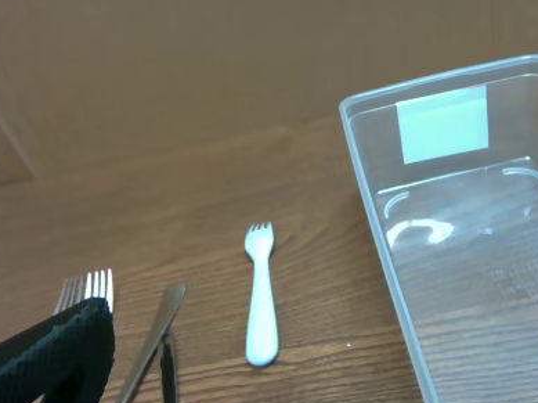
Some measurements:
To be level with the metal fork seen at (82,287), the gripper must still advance 235 millimetres.
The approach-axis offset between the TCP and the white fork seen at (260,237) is 258 millimetres.
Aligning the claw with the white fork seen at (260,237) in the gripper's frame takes 66 millimetres to the left and 164 millimetres down.
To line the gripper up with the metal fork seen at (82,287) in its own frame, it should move 224 millimetres to the left and 202 millimetres down.
